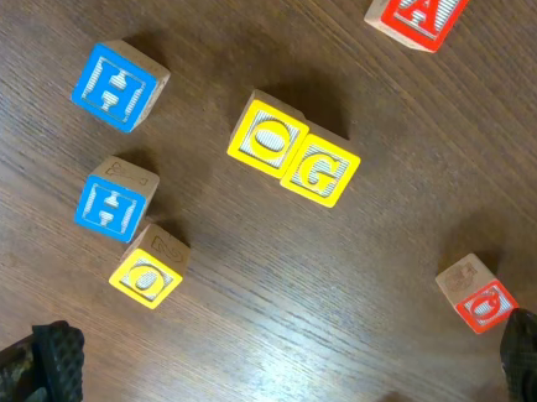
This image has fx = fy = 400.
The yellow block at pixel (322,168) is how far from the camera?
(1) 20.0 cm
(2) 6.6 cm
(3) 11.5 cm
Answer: (1) 20.0 cm
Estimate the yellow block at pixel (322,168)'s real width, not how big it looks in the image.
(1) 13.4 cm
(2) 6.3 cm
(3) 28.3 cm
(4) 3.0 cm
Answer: (4) 3.0 cm
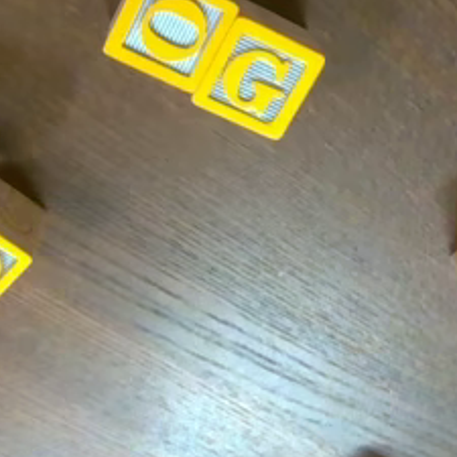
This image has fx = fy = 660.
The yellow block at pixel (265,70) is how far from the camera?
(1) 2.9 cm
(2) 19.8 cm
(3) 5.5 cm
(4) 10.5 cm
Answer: (2) 19.8 cm
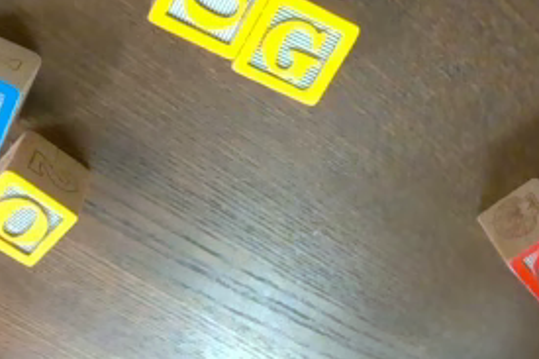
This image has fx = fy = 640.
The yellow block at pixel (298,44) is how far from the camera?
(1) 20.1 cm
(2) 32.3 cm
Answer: (1) 20.1 cm
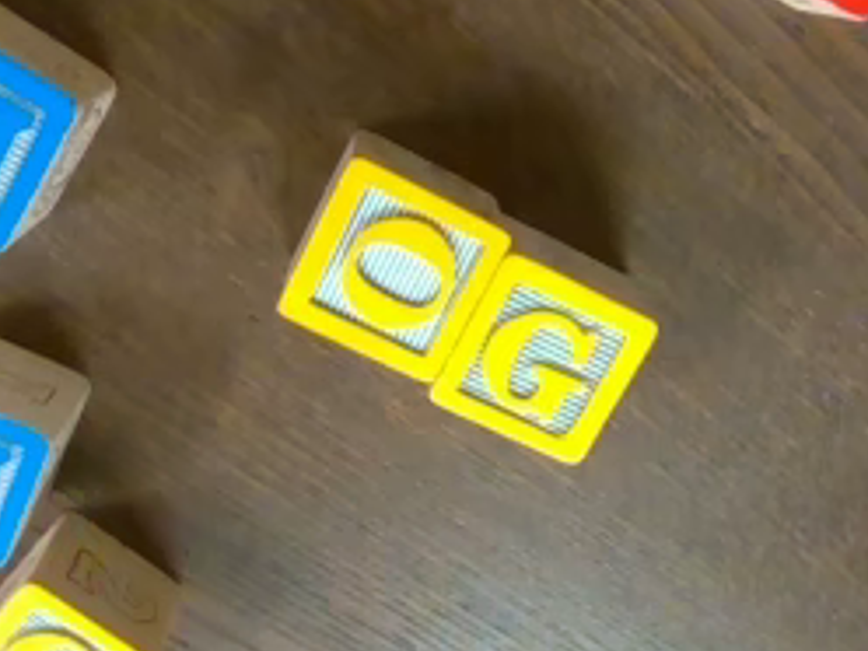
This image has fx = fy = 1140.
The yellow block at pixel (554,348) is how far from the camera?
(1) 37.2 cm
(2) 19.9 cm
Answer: (2) 19.9 cm
